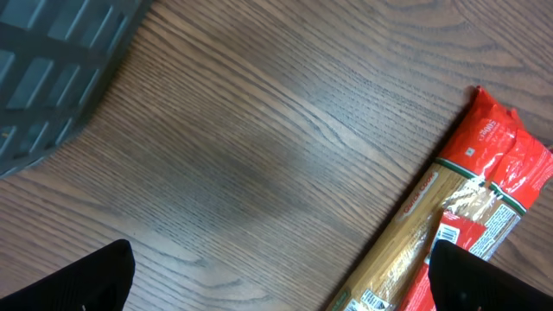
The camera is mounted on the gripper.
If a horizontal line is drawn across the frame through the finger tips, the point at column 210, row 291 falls below it.
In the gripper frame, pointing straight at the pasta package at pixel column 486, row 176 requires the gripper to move down.
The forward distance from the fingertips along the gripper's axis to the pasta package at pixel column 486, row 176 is 111 millimeters.
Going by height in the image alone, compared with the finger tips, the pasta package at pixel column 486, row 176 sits higher.
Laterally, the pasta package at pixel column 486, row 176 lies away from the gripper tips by 158 millimeters right.
